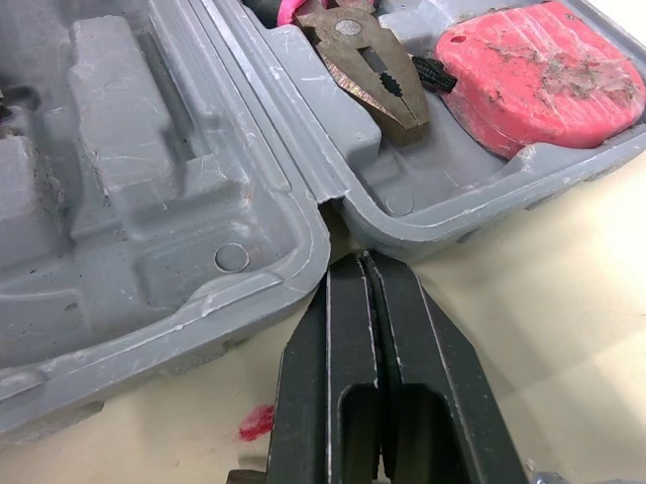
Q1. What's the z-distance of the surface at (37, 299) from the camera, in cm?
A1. The depth is 8.3 cm.

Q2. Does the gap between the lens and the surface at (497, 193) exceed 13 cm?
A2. No.

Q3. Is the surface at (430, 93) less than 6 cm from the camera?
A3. No.

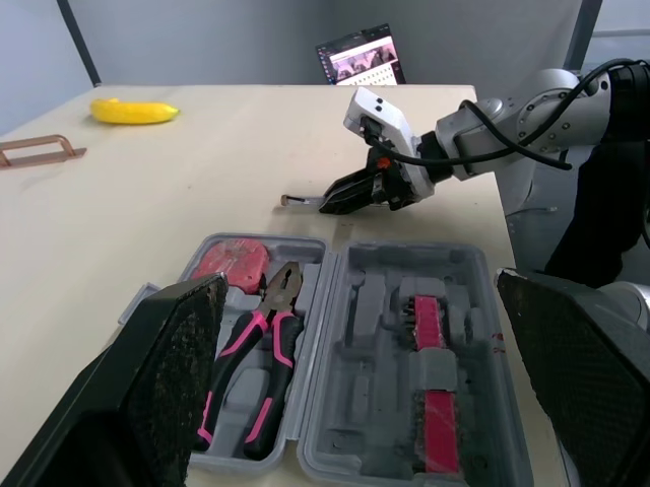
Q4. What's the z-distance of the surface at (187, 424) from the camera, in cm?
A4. The depth is 7.4 cm.

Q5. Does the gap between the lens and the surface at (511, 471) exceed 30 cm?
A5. No.

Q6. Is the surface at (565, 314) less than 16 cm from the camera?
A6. Yes.

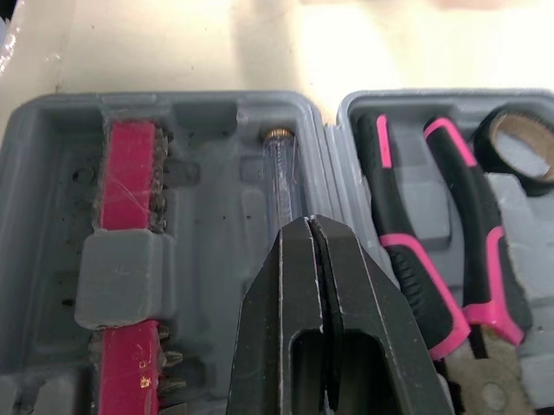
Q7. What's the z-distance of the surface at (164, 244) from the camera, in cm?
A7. The depth is 11.8 cm.

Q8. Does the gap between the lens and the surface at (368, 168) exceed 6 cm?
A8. Yes.

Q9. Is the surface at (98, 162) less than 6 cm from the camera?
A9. No.

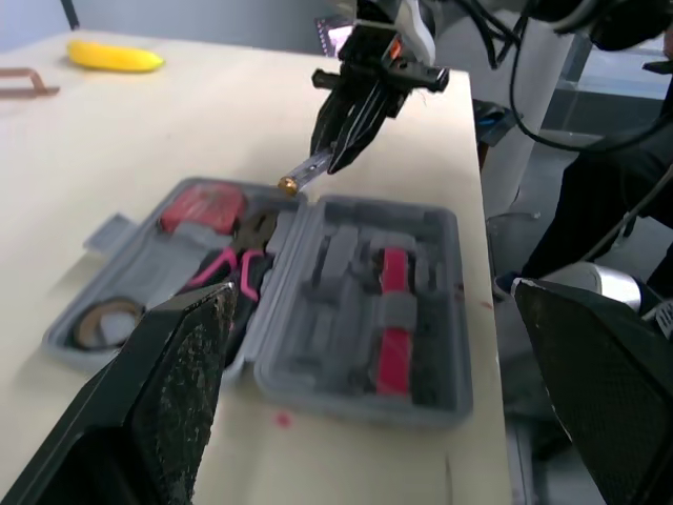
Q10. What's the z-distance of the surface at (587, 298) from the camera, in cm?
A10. The depth is 8.1 cm.

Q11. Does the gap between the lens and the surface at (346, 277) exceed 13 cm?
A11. Yes.

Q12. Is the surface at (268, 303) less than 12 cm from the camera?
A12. No.

